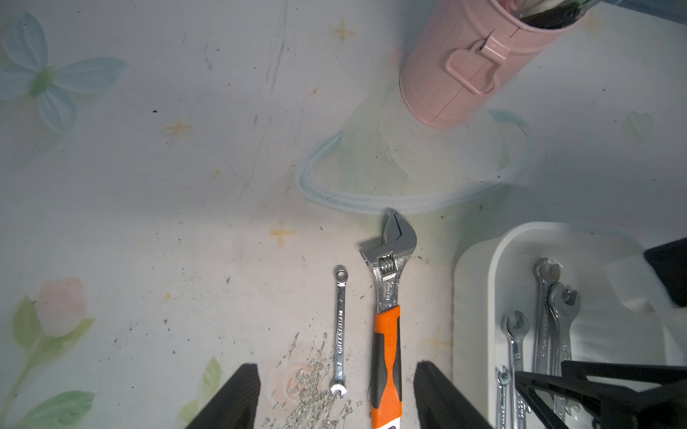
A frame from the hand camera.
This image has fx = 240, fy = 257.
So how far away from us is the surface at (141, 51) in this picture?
240 millimetres.

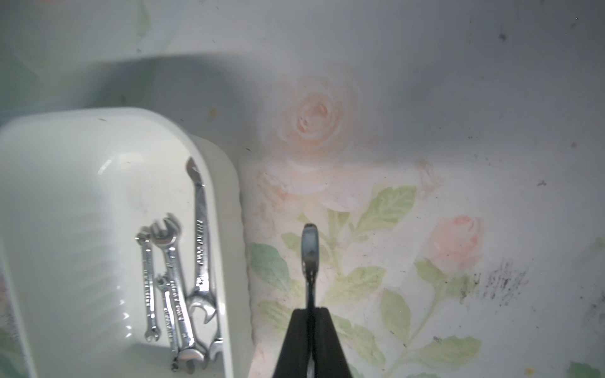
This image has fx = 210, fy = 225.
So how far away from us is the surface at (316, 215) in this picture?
190 millimetres.

